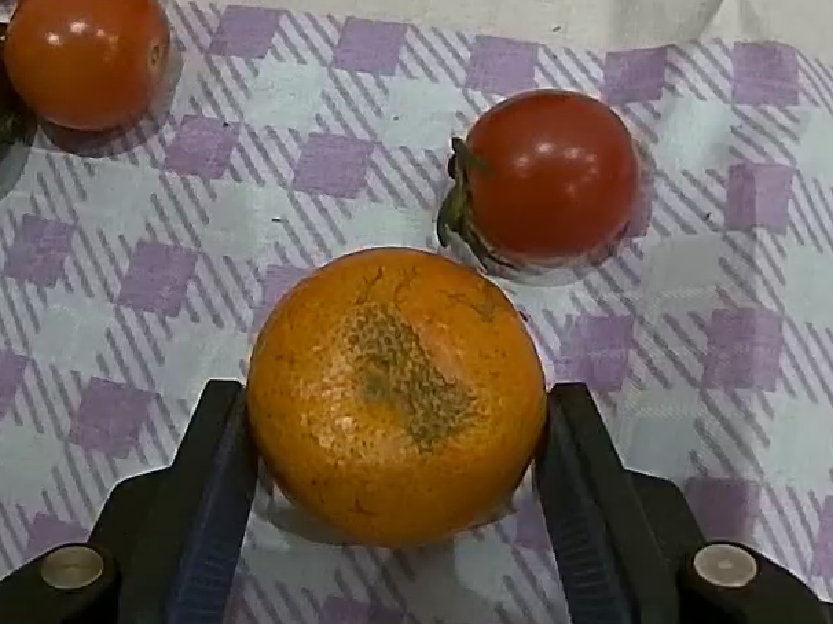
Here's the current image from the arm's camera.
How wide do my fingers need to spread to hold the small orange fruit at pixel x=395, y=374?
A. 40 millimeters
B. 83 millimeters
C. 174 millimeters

A.

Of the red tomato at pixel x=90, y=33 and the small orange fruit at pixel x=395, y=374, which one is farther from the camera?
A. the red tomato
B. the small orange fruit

A.

